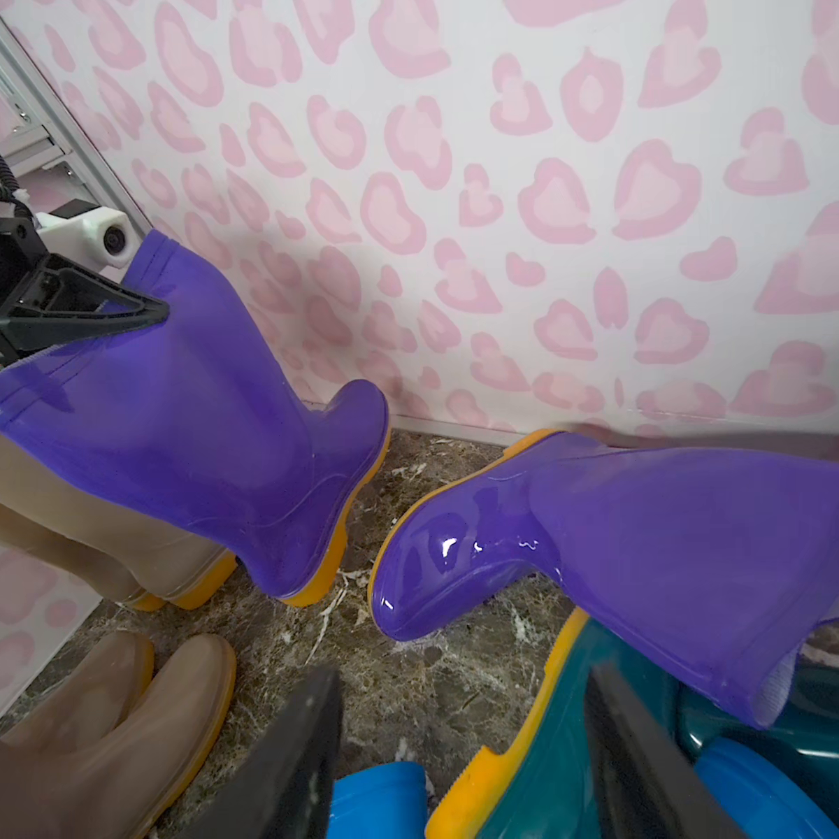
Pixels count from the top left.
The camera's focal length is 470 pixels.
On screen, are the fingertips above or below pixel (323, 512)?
below
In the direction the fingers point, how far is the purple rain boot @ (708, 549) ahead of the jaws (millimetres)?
135 mm
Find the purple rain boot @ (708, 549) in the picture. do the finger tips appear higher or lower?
lower
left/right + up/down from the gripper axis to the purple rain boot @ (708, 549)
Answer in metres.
right by 0.133 m, down by 0.082 m
